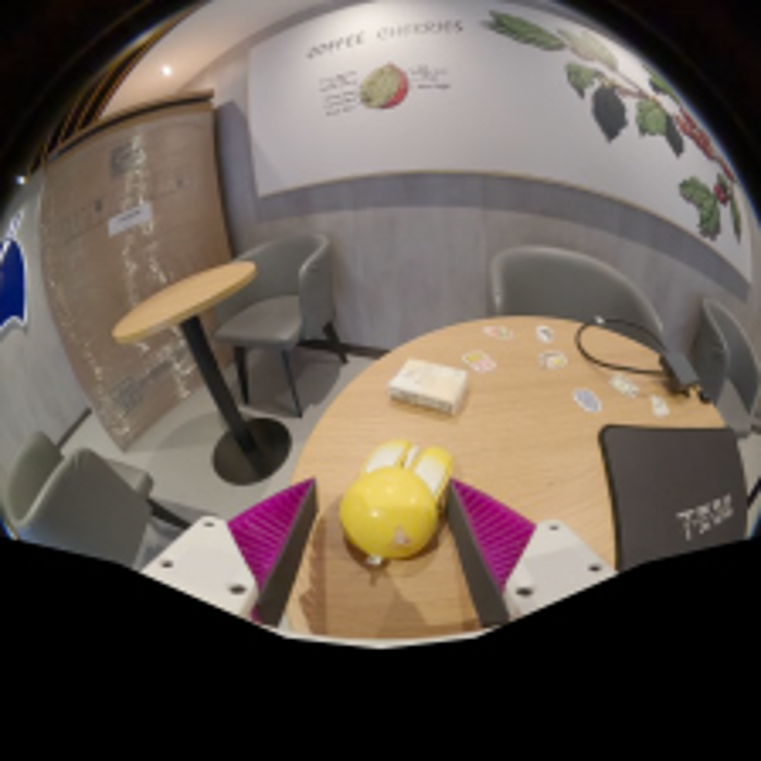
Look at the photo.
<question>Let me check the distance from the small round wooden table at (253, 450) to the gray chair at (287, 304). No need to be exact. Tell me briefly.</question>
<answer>Approximately 77 centimetres.</answer>
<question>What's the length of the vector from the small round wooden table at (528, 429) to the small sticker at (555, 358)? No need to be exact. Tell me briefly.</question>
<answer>About 13 centimetres.</answer>
